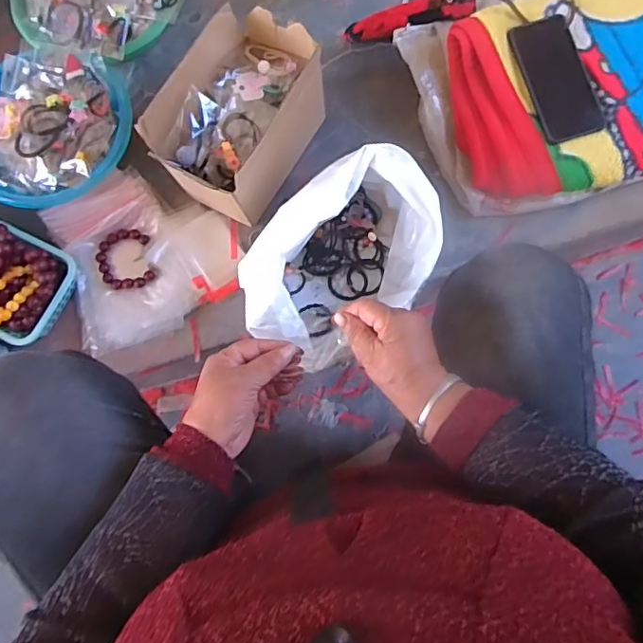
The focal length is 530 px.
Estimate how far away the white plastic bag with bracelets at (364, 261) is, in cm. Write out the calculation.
Edges: (248, 333), (435, 188)
True size ~ 29.3 cm
Apparent size = sqrt((435 - 248)**2 + (333 - 188)**2) = 237 px
Depth = focal length * true size / apparent size = 530 * 29.3 / 237 = 65.5 cm
